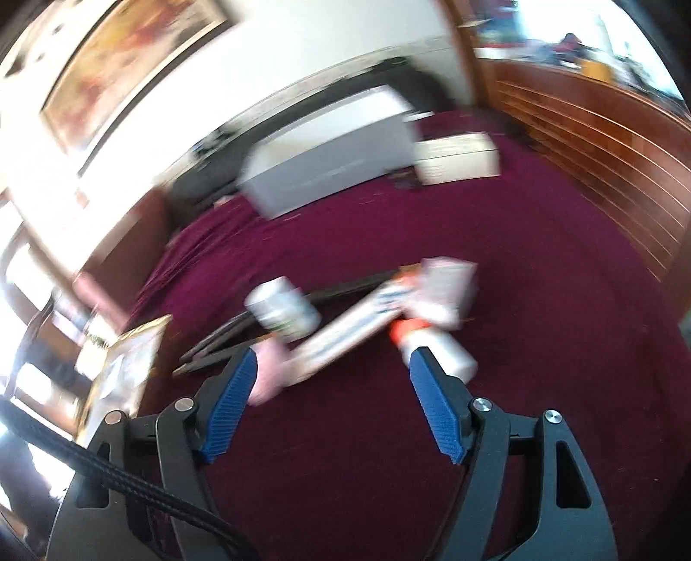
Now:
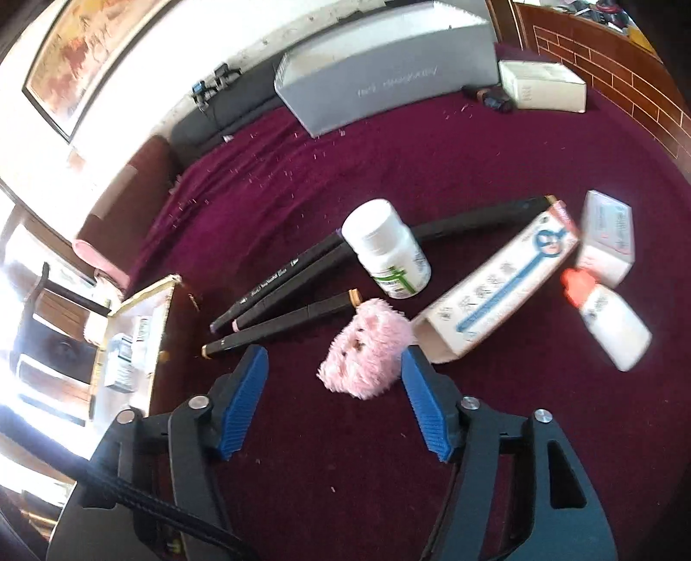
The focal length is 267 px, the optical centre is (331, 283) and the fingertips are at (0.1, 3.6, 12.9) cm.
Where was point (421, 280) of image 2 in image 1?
[306, 329]
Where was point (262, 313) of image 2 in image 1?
[214, 348]
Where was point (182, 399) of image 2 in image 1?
[165, 404]
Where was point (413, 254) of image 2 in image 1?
[301, 312]
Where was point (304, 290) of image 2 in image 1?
[240, 333]
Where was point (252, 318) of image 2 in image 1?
[207, 352]
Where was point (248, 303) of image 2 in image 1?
[206, 342]
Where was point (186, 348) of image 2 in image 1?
[165, 371]
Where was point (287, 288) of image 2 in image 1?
[231, 332]
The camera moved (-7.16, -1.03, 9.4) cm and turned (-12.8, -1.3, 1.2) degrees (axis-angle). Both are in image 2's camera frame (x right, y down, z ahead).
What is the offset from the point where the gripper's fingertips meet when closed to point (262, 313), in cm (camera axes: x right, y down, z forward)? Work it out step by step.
In image 1: (214, 348)
Lens distortion: too large to triangulate
Depth by eye ≈ 19.8 cm
Right of the camera ≈ -5.3 cm
Down from the camera ≈ 2.3 cm
Offset = (right, down, depth) - fingertips = (-5.3, 2.3, 19.8) - (0.1, 3.6, 12.9) = (-5.4, -1.3, 6.9) cm
Would the fingertips close on that exact spot? no
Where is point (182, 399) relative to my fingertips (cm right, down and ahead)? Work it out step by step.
In image 1: (165, 404)
Lens distortion: too large to triangulate
Depth by eye ≈ 20.1 cm
Right of the camera ≈ -13.8 cm
Down from the camera ≈ 10.7 cm
Offset = (right, down, depth) - fingertips = (-13.8, 10.7, 20.1) - (0.1, 3.6, 12.9) = (-13.9, 7.1, 7.2) cm
Would the fingertips close on that exact spot? no
